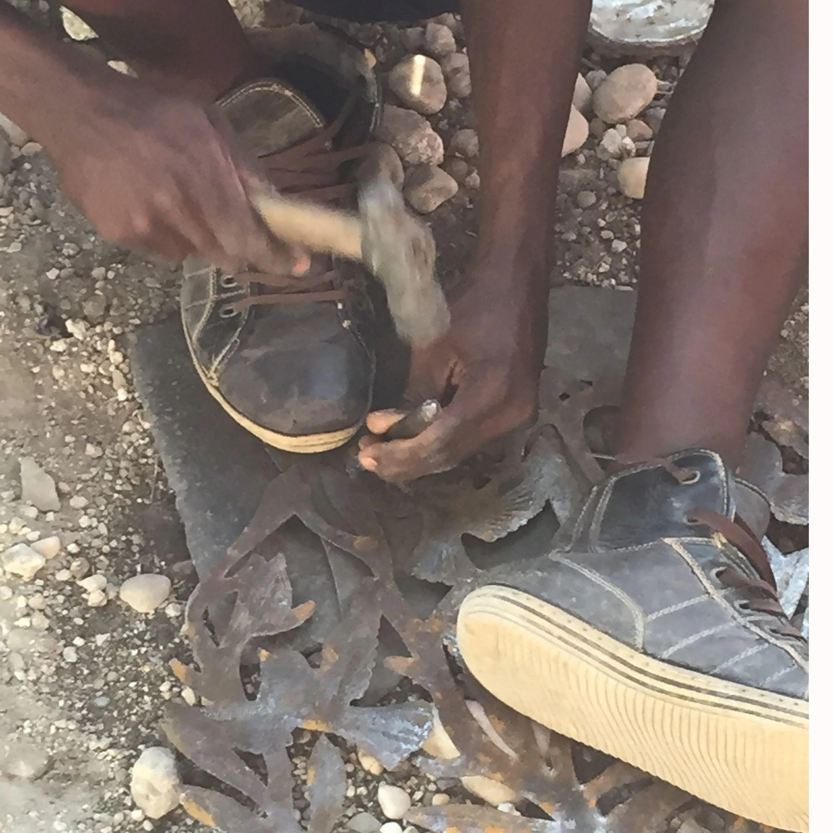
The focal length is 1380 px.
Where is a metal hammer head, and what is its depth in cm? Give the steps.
Location: (402, 260)
Opposite edges: (372, 175), (430, 340)
Size in pixels = sqrt((430 - 372)^2 + (340 - 175)^2) = 175 px
Actual size: about 9.0 cm
Distance = focal length * actual size / size in pixels = 1380 * 9.0 / 175 = 71.0 cm
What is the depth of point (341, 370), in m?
0.854
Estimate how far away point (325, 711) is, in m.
0.789
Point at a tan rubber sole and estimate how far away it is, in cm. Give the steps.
Location: (274, 435)
Opposite edges: (190, 359), (337, 447)
Size in pixels = sqrt((337 - 190)^2 + (447 - 359)^2) = 171 px
Actual size: about 10.6 cm
Distance = focal length * actual size / size in pixels = 1380 * 10.6 / 171 = 85.5 cm
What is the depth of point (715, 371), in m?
0.775
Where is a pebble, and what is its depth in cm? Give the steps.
Location: (155, 782)
Opposite edges: (155, 746), (155, 818)
Size in pixels = 818 - 746 = 72 px
Actual size: about 4.0 cm
Distance = focal length * actual size / size in pixels = 1380 * 4.0 / 72 = 76.7 cm
